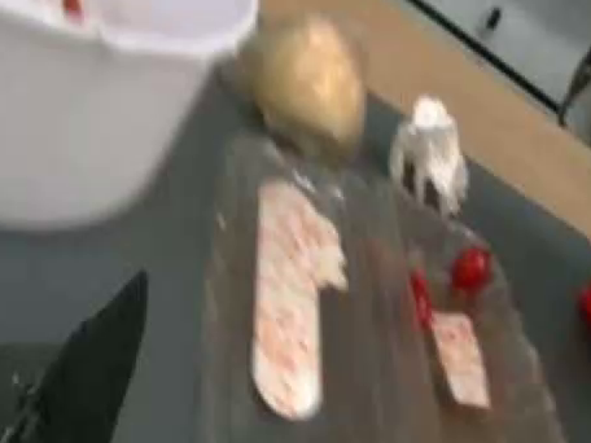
line length point (476, 226) to point (534, 235) (centimeters) = 10
camera proximity point (315, 42) vs point (463, 33) = point (315, 42)
point (287, 356) ↔ point (542, 31) distance (centimeters) = 337
z offset point (534, 235) from point (287, 356) (centimeters) = 30
farther one between point (542, 31) and point (476, 226) = point (542, 31)
point (335, 413) distance to camera (centimeters) = 31
